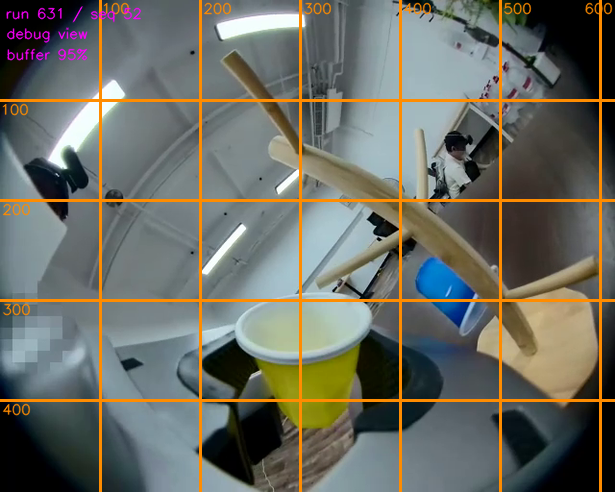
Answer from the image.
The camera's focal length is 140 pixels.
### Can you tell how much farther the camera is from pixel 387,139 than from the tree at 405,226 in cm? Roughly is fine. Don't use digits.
Two hundred thirty-five centimetres.

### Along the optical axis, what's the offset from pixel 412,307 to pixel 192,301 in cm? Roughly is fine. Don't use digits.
Two hundred seventy-two centimetres.

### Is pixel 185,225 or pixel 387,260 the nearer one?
Pixel 185,225.

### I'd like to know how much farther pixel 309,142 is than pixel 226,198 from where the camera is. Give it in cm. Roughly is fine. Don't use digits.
Sixty-nine centimetres.

